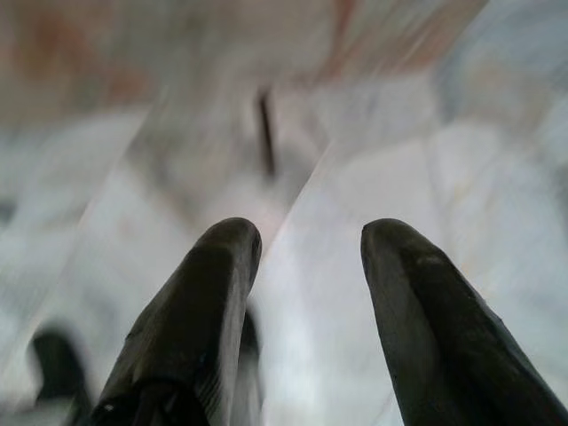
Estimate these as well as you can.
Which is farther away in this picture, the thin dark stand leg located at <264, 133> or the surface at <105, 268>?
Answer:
surface at <105, 268>
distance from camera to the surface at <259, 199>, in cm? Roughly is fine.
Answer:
66
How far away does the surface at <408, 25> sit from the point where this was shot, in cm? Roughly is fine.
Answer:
33
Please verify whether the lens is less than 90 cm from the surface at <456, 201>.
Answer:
Yep
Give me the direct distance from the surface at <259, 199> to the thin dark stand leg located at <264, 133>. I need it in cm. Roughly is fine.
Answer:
15
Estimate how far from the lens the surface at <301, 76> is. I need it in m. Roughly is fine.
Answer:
0.39
